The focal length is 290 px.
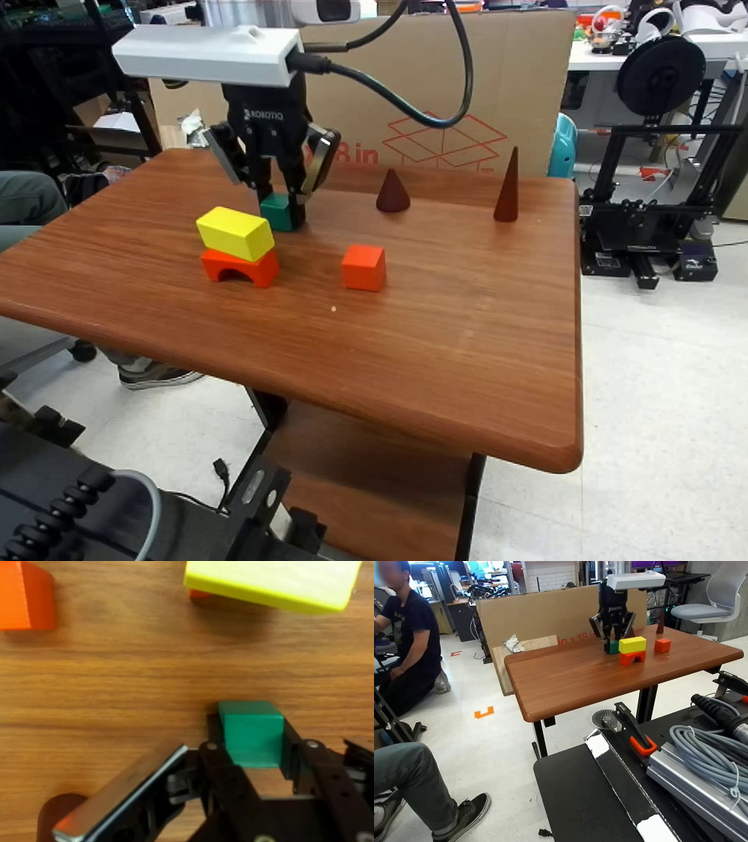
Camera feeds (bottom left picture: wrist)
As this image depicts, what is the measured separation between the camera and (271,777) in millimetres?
188

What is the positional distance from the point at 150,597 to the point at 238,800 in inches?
4.79

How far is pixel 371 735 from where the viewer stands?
0.180m

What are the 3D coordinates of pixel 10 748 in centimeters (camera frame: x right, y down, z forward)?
(-10.9, 2.9, 18.4)

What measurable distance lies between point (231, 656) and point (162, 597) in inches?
2.05

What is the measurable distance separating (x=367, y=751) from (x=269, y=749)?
44 mm

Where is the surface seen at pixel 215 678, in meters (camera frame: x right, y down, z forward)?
(0.018, -0.014, 0.172)

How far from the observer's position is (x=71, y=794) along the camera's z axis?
190 mm

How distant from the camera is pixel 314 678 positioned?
0.563 feet

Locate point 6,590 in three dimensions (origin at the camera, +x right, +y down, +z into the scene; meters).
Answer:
(-0.080, -0.049, 0.132)

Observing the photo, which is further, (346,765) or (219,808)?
(346,765)

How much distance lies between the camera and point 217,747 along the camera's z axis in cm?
12.4

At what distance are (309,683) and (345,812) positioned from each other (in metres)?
0.107

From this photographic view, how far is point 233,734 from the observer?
0.475ft

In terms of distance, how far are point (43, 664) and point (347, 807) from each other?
167 millimetres

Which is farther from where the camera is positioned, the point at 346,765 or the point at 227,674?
the point at 227,674

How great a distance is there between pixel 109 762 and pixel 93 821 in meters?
0.104

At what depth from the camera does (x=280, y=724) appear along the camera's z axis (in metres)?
0.144

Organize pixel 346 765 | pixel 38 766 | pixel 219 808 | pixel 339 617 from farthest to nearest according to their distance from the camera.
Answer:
1. pixel 38 766
2. pixel 339 617
3. pixel 346 765
4. pixel 219 808

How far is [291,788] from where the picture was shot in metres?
0.190

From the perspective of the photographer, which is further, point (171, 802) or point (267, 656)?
point (267, 656)

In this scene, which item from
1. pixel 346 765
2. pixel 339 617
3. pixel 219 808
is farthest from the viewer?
pixel 339 617

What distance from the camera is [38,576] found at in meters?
0.145
